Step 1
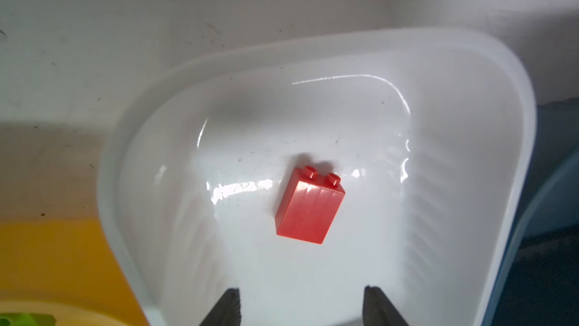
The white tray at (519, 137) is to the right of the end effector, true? yes
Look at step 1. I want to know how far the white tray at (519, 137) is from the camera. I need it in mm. 99
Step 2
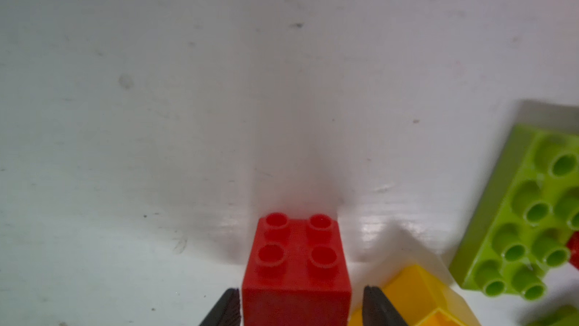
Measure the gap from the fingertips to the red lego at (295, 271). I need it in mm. 28
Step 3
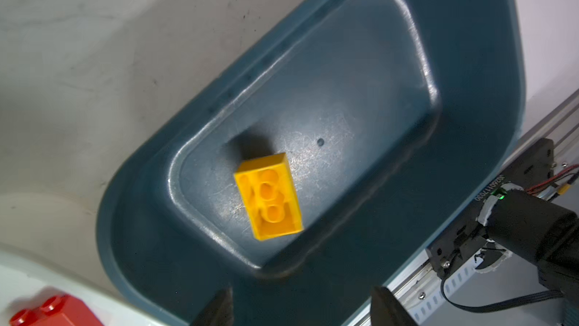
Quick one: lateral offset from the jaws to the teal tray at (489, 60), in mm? right by 127
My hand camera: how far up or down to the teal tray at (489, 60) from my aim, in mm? up by 71
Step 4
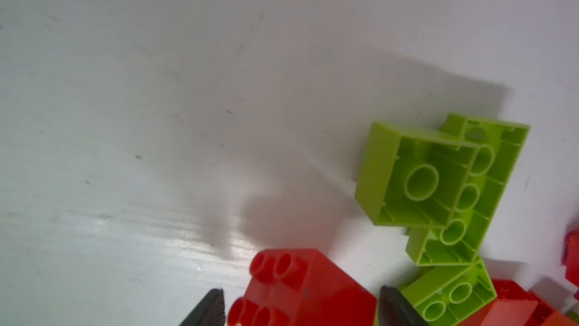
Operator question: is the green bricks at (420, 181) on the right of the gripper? yes
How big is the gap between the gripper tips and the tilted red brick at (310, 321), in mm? 15
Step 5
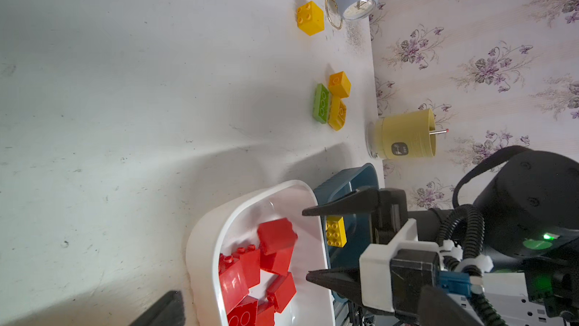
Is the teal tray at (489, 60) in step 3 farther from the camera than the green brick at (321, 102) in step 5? no
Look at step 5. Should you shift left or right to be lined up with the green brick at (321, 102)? right
